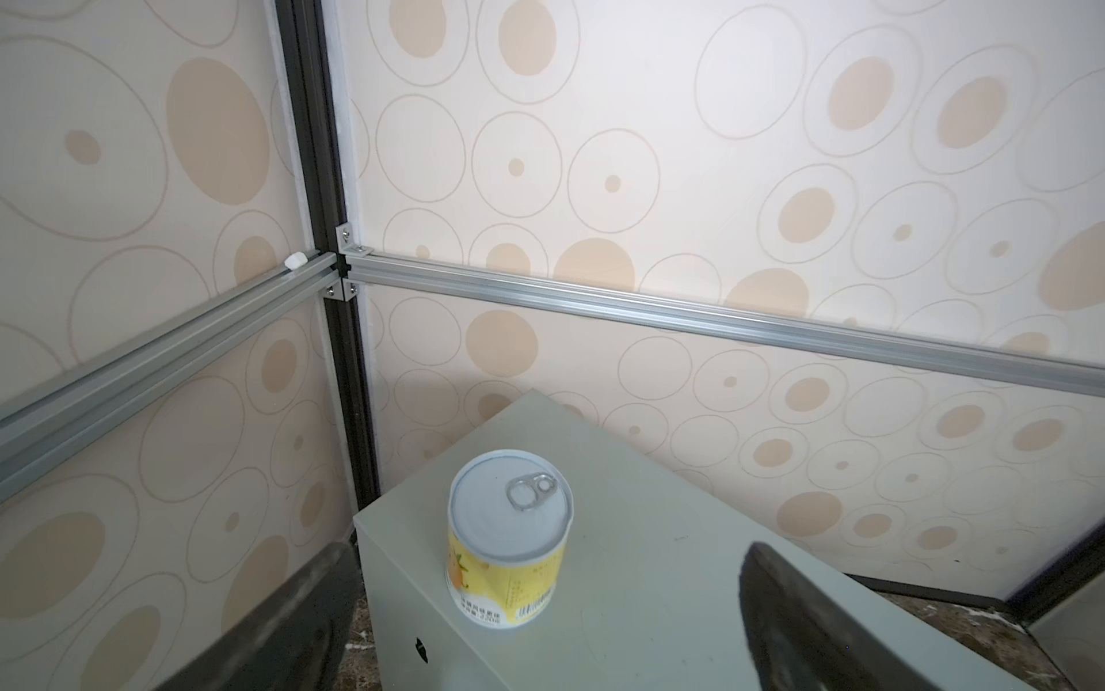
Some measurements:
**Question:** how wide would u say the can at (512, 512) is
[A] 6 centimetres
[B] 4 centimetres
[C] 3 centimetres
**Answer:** A

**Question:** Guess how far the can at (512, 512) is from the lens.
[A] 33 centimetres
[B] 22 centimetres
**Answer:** B

